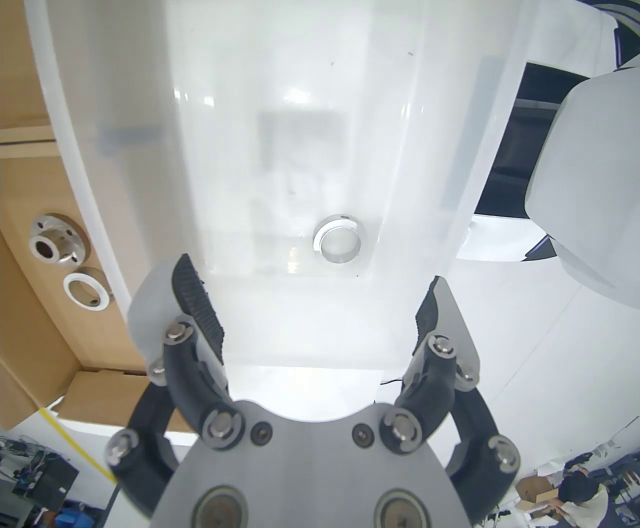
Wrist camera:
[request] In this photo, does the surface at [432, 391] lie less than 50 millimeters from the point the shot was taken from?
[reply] no
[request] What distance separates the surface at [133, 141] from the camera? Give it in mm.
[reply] 134
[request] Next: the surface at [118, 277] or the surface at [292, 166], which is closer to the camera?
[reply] surface at [118, 277]
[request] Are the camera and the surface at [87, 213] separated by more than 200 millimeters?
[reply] no
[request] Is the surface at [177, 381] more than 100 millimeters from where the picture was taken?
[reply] no
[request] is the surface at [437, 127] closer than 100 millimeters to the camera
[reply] no
